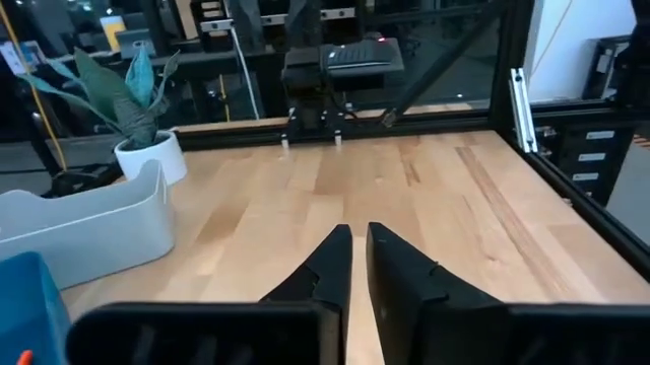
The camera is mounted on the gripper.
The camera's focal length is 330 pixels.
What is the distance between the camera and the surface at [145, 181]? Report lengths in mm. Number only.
464

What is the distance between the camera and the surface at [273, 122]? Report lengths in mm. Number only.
761

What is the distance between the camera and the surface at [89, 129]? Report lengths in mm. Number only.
3052

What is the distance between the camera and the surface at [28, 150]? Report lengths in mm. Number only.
3225

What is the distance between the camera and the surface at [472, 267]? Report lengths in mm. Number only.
332

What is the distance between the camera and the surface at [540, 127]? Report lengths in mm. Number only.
614

